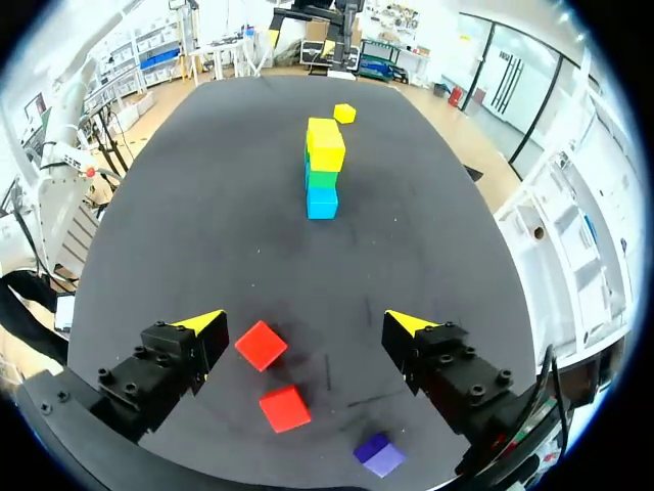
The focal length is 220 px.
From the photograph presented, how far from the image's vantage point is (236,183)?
0.270 m

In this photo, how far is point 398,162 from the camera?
33.2 centimetres

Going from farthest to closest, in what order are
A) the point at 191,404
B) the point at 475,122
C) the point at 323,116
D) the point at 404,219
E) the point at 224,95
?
the point at 475,122 → the point at 224,95 → the point at 323,116 → the point at 404,219 → the point at 191,404

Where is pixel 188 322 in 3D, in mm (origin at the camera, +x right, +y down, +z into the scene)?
(-56, 38, 80)

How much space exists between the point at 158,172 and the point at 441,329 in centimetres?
39.4

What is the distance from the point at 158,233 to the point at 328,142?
22.4cm

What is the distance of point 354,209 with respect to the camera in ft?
0.869

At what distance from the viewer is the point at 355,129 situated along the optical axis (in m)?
0.376

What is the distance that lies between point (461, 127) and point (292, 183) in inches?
142.71

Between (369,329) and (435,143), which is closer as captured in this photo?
(369,329)

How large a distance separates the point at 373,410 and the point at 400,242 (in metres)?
0.188

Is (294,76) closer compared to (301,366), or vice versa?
(301,366)

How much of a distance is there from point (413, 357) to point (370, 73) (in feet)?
14.221

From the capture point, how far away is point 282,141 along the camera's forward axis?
0.329 meters

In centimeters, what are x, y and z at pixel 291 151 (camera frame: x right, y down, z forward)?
(-3.3, -13.4, 31.5)

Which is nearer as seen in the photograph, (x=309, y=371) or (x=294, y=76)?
(x=309, y=371)

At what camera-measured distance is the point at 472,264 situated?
0.238 m

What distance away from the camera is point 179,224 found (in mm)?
229

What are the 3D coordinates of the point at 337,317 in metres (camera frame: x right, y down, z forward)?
(0.023, 0.074, 0.193)

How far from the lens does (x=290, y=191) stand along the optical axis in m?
0.270

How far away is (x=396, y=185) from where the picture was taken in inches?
11.75

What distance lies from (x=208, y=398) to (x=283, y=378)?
74mm

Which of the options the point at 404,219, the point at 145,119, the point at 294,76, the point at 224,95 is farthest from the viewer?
the point at 145,119
